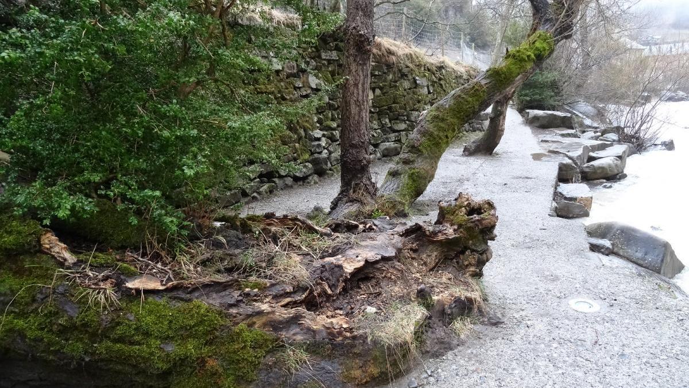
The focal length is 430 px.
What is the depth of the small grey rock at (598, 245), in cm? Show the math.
Opposite edges: (588, 245), (612, 248)
True size ≈ 25.5 cm
Size in pixels = sqrt((612 - 588)^2 + (248 - 245)^2) = 24 px
Depth = focal length * true size / size in pixels = 430 * 25.5 / 24 = 456.9 cm
